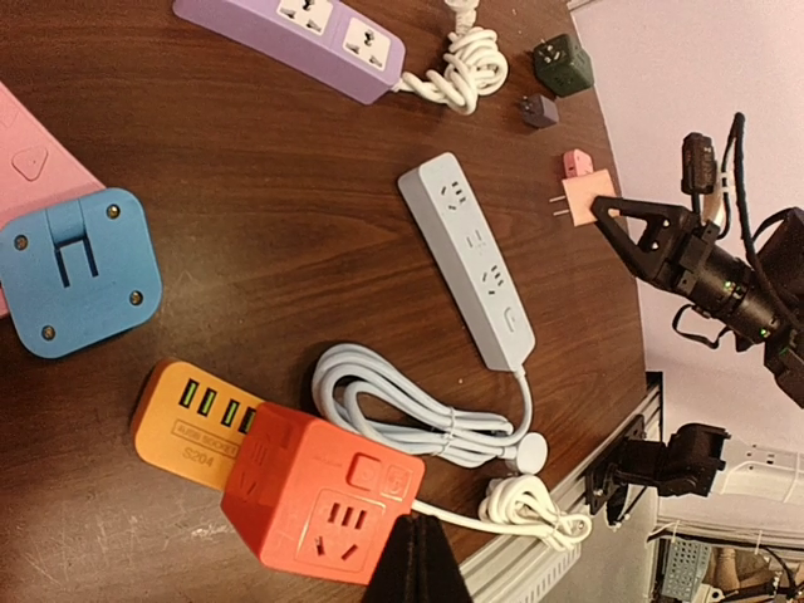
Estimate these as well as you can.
- Taking the top-left corner as the origin, which would have the minimum y pixel coordinate, the purple power strip seen at 322,38 or the white power strip seen at 436,191?
A. the purple power strip
B. the white power strip
- A.
- Turned upside down, would this picture show the purple power strip seen at 322,38 on the gripper's left?
A. no
B. yes
- A.
